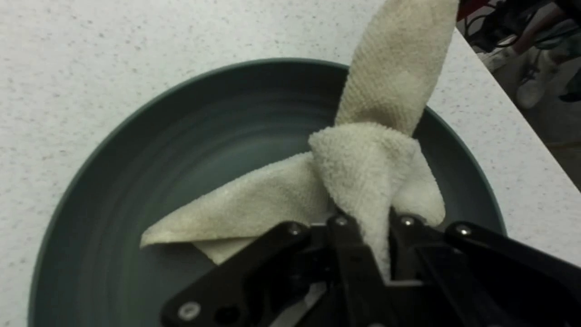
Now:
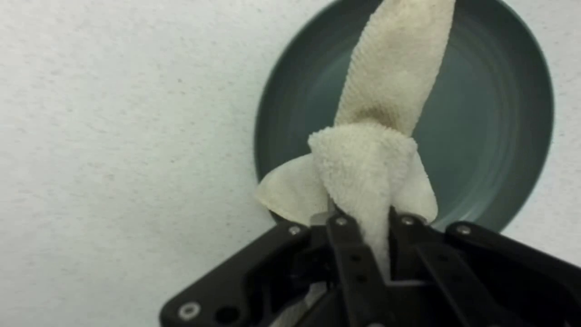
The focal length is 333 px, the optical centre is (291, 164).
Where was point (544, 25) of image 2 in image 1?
[492, 163]
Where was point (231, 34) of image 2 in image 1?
[86, 90]
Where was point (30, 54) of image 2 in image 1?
out of view
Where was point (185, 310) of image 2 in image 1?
on the gripper
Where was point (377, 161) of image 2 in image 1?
moved
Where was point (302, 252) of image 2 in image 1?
on the gripper
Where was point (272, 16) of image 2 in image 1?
[149, 80]
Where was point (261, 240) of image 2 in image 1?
on the gripper
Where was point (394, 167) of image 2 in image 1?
moved
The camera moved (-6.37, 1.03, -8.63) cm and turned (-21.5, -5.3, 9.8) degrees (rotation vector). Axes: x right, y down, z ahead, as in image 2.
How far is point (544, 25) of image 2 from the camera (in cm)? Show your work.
In image 1: (492, 163)
Lens distortion: small
With the camera's turn undone = (492, 163) rotated by (21.5, 5.3, -9.8) degrees = (545, -18)
Shift in y = -18 − 25 = -43 px
Pixels from centre = -18 − 164 = -182 px
Depth = (focal length × move down − pixels from centre × move ahead) / shift = (333 × 1.03 − (-182) × (-8.63)) / (-43) = (342.99 − 1570.66) / (-43) = -1227.67 / (-43) = 28.6 cm
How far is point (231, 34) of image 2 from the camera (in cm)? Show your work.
In image 1: (86, 90)
Lens distortion: small
With the camera's turn undone = (86, 90) rotated by (21.5, 5.3, -9.8) degrees = (79, -11)
Shift in x = 79 − 231 = -152 px
Pixels from centre = 79 − 291 = -212 px
Depth = (focal length × move right − pixels from centre × move ahead) / shift = (333 × (-6.37) − (-212) × (-8.63)) / (-152) = (-2121.21 − 1829.56) / (-152) = -3950.77 / (-152) = 26.0 cm
